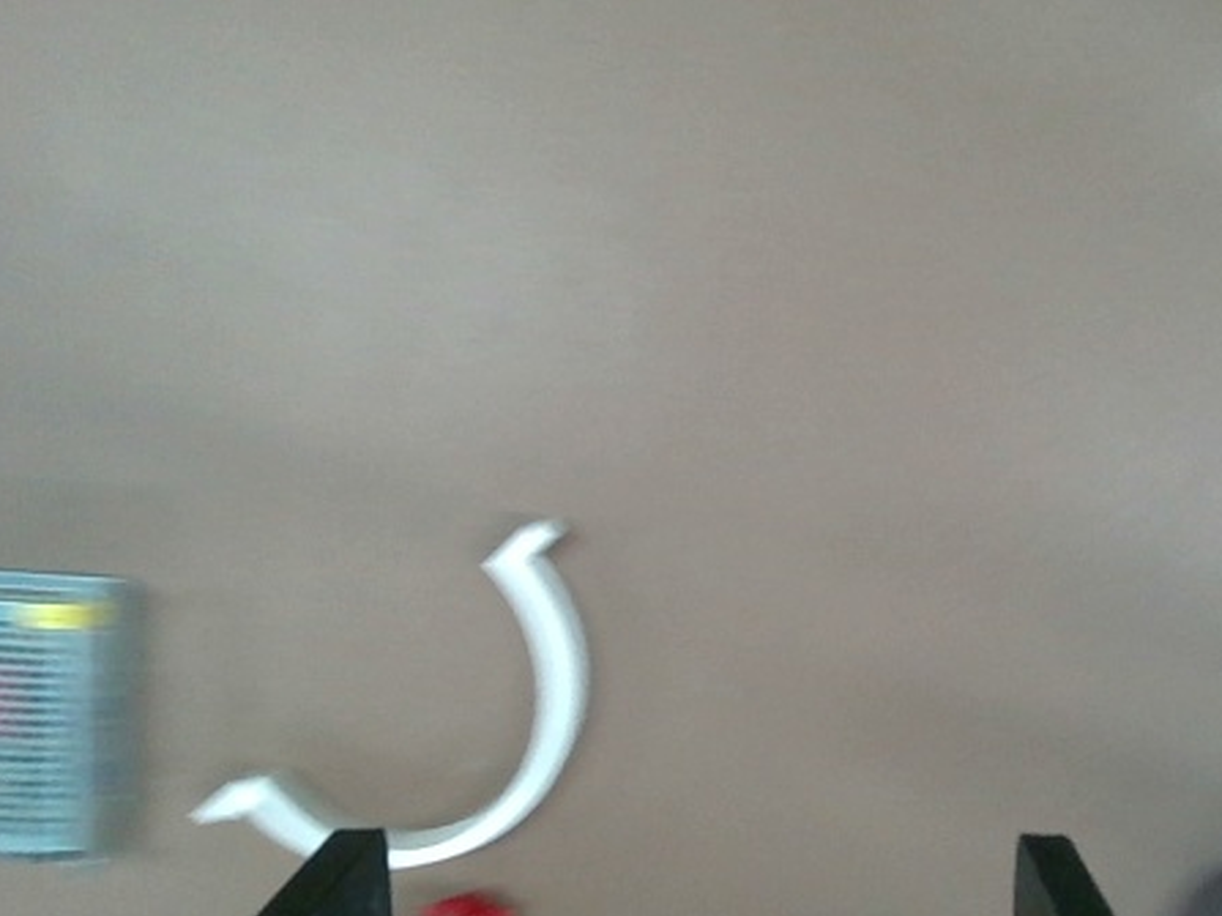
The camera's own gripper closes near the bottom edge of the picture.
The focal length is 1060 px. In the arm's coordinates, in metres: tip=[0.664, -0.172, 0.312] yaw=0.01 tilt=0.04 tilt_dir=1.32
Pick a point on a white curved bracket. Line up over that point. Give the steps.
White curved bracket: at (277, 805)
Where the gripper would land: (740, 595)
Offset right in the picture ≈ -0.208 m
Offset up in the picture ≈ -0.088 m
Picture right, in the arm's axes = (cos(yaw), sin(yaw)) = (cos(0.01), sin(0.01)) = (1.000, 0.010)
Picture up, in the arm's axes = (-sin(yaw), cos(yaw)) = (-0.010, 1.000)
Move = offset right × picture right + offset up × picture up = -0.208 × (1.000, 0.010) + (-0.088) × (-0.010, 1.000) = (-0.207, -0.090) m
Goal = tip + move = (0.664, -0.172) + (-0.207, -0.090) = (0.457, -0.262) m
Distance to move = √((-0.207)² + (-0.090)²) = 0.226 m
Already lined up (within 0.02 m)? 0.226 ≥ 0.02, so no
